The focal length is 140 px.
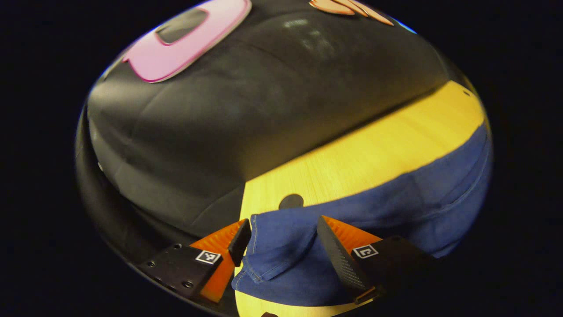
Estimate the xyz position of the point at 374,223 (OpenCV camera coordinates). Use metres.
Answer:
(0.147, 0.112, 0.166)

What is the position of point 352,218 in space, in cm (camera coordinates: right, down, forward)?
(11.8, 10.8, 19.5)

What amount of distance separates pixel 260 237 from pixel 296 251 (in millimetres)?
93

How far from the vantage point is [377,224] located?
0.162 metres

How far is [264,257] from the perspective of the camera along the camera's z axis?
0.684ft

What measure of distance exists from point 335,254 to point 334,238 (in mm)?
17

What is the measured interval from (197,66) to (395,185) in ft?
1.371

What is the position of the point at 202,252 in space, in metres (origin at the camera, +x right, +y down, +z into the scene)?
(-0.054, 0.071, 0.064)

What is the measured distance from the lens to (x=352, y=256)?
0.212 feet

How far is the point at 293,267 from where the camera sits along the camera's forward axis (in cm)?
17.3

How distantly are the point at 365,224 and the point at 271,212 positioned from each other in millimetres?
199

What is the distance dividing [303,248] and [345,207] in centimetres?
10.9

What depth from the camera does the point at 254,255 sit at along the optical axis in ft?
0.725

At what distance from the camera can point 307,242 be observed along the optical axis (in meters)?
0.200

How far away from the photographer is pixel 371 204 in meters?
0.192

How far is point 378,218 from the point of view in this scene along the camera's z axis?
6.60 inches

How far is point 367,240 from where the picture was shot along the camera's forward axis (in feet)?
0.261

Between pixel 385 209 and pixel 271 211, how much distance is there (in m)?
0.235
